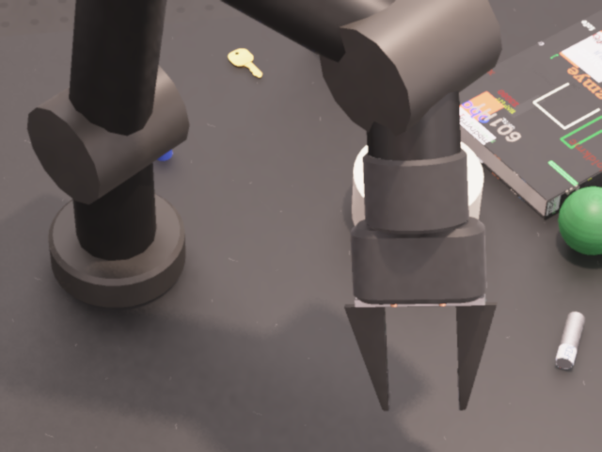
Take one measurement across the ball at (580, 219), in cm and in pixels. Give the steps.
Physical size ≈ 5.2 cm
Opposite edges: (580, 189), (580, 251)
Size in pixels = 251 - 189 = 62 px
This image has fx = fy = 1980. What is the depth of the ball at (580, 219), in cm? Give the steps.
Depth = focal length × physical size / size in pixels = 1980 × 5.2 / 62 = 166.1 cm
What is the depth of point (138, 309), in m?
1.62
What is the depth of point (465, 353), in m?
1.41
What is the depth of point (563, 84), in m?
1.78
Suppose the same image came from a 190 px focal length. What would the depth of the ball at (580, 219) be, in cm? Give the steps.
Depth = focal length × physical size / size in pixels = 190 × 5.2 / 62 = 15.9 cm
